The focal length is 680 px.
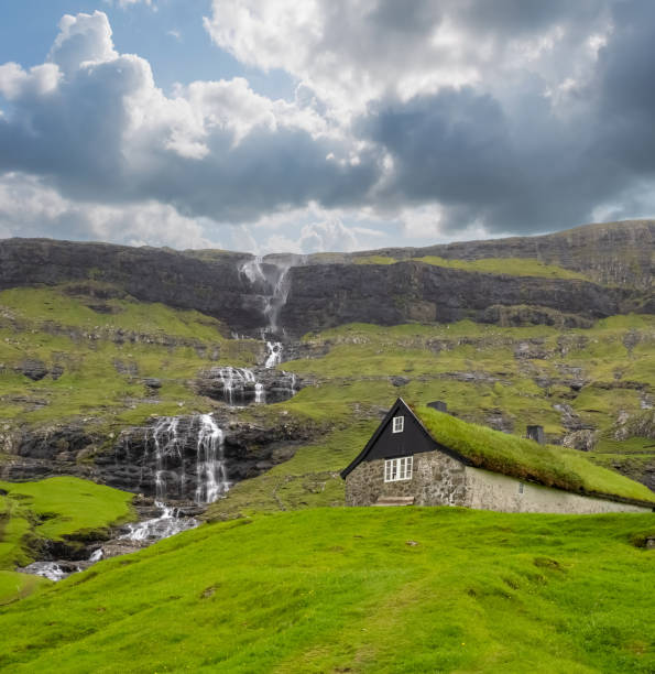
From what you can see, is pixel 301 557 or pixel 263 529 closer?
pixel 301 557

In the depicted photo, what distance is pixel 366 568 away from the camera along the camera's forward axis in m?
30.0

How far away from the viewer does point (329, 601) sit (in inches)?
961

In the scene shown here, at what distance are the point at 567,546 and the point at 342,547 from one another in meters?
11.5

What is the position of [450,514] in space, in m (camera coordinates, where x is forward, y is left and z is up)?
(40.94, -7.42, -10.70)

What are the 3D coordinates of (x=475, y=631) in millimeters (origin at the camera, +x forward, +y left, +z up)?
(19750, -4284, -8552)

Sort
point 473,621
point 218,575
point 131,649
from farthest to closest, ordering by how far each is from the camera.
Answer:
point 218,575 → point 131,649 → point 473,621

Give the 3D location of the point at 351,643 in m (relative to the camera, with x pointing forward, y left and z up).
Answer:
(20.14, -0.72, -9.08)

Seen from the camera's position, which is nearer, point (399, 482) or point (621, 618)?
point (621, 618)

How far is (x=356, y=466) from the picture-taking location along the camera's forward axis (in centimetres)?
5550

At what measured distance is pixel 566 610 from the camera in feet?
73.9

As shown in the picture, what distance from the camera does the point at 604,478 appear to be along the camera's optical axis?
182ft

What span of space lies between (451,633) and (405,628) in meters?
1.48

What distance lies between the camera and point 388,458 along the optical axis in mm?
52656

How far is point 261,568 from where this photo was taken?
33.4 meters

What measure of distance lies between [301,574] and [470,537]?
10314mm

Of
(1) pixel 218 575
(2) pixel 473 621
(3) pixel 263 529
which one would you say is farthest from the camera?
(3) pixel 263 529

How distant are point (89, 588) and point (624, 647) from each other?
101 ft

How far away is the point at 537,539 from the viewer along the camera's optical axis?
3288cm

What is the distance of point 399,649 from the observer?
19.2 meters

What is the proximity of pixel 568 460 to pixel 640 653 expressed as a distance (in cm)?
3663

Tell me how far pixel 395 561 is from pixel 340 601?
7.99m

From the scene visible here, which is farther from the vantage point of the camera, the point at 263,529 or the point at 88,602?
the point at 263,529
